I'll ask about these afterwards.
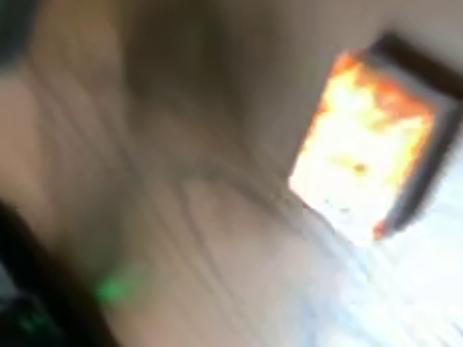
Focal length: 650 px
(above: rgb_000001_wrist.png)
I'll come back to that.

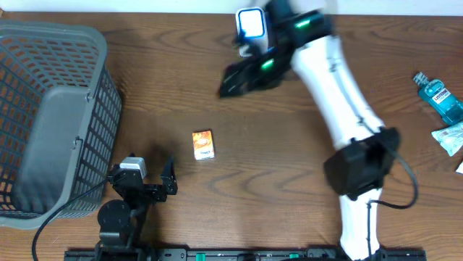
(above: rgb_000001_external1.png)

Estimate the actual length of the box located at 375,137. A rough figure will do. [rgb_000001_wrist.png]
0.09 metres
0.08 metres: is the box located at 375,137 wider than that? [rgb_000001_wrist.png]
no
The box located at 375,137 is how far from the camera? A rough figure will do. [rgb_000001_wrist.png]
0.27 metres
